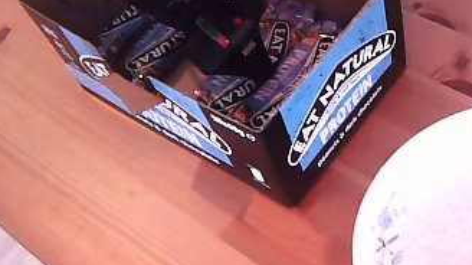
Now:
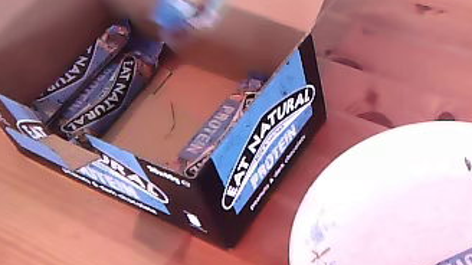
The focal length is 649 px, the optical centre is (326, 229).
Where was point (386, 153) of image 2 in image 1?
out of view
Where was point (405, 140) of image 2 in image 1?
out of view
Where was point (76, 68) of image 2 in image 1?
hidden
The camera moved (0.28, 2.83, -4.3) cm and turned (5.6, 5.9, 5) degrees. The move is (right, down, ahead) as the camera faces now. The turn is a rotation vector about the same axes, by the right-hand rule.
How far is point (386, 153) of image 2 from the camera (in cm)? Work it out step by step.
Match in image 1: out of view, so can't triangulate
Estimated depth ≈ 46.2 cm
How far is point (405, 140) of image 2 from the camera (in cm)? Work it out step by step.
Match in image 1: out of view, so can't triangulate
Estimated depth ≈ 46.1 cm
